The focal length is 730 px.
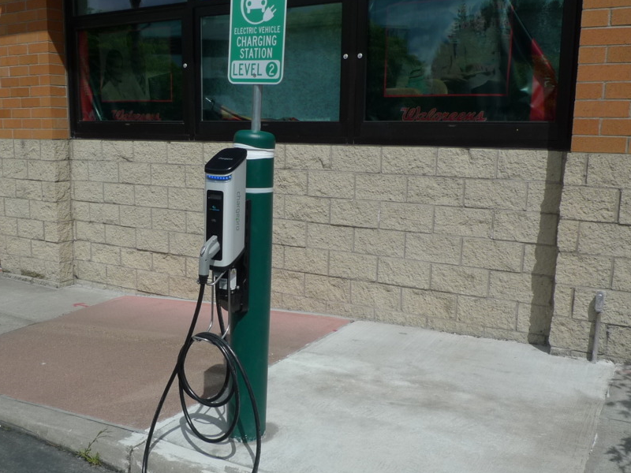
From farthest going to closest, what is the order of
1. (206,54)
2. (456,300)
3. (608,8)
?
(206,54) → (456,300) → (608,8)

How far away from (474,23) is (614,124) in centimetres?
133

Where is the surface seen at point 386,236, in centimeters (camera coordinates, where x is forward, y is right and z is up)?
(604, 58, 0)

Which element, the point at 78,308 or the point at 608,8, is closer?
the point at 608,8

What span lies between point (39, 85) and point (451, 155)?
4.38 m

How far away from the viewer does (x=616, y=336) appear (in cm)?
517

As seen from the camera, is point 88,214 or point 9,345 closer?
point 9,345

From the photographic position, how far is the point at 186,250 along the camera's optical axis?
7015mm

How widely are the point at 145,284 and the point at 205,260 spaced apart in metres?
4.08

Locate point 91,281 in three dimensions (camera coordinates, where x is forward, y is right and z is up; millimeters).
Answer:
(7729, -2425, -492)

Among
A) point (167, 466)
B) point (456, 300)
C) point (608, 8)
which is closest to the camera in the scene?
point (167, 466)

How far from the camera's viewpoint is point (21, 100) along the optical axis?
756cm

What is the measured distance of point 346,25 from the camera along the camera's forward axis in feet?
20.0

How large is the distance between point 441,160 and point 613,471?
273 centimetres

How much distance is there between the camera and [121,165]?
7344 millimetres

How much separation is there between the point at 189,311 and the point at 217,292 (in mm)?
3198

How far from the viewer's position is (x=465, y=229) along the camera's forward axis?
5.75m

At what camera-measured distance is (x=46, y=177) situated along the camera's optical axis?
7498 mm

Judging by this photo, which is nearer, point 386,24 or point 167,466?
point 167,466

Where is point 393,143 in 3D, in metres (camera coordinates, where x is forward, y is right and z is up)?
(6.00, 0.63, 0.75)

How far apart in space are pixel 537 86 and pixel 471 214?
3.44 ft

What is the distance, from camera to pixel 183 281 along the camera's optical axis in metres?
7.11

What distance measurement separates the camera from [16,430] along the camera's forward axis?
4.29 m
